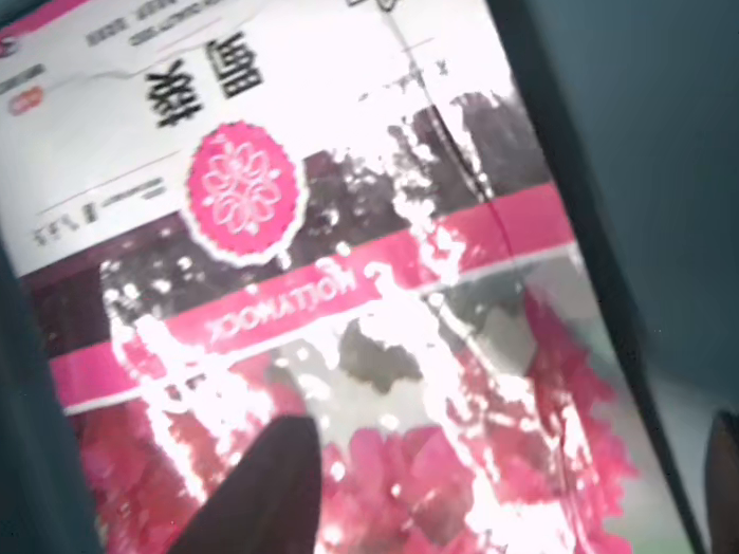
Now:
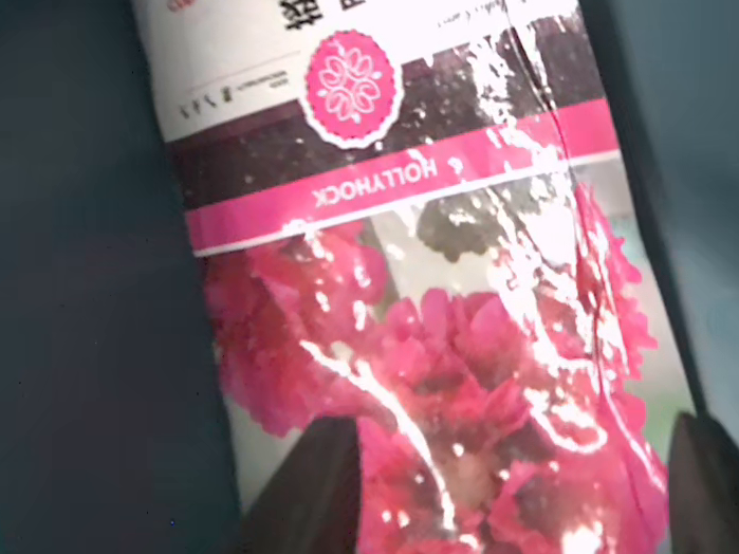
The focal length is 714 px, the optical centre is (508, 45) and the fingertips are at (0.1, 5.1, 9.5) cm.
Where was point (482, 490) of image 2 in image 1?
out of view
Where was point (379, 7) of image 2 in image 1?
[269, 92]
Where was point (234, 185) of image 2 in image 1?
[106, 323]
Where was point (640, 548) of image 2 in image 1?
out of view
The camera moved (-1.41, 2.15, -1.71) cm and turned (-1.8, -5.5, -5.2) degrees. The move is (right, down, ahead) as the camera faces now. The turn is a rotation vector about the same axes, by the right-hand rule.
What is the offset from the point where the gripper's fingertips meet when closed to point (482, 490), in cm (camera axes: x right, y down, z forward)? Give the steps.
Same point in image 1: out of view, so can't triangulate
Depth by eye ≈ 14.4 cm
Right of the camera ≈ -0.5 cm
Down from the camera ≈ 8.4 cm
From the fingertips = (right, down, depth) − fingertips = (-0.5, 8.4, 14.4) − (0.1, 5.1, 9.5) = (-0.6, 3.3, 4.9) cm
Between the fingers? no
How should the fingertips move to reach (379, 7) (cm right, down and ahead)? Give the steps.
Same point in image 1: (269, 92)
Lens distortion: small, but non-square pixels can throw off triangulation
Depth by eye ≈ 14.9 cm
Right of the camera = (x − centre x) × depth ÷ focal length = (379 − 508) × 14.9 ÷ 714 = -2.7 cm
Down from the camera = (y − centre y) × depth ÷ focal length = (7 − 45) × 14.9 ÷ 714 = -0.8 cm
From the fingertips = (right, down, depth) − fingertips = (-2.7, -0.8, 14.9) − (0.1, 5.1, 9.5) = (-2.8, -5.9, 5.4) cm
Between the fingers? no
